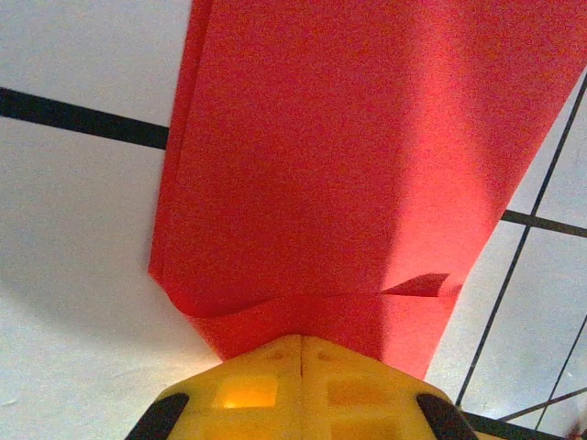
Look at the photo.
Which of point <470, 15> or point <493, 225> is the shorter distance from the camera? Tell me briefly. I'd say point <470, 15>.
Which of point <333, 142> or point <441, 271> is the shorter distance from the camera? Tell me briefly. I'd say point <333, 142>.
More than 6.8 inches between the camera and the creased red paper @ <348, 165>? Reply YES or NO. NO
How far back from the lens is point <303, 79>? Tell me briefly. Somewhere near 2.8 inches.
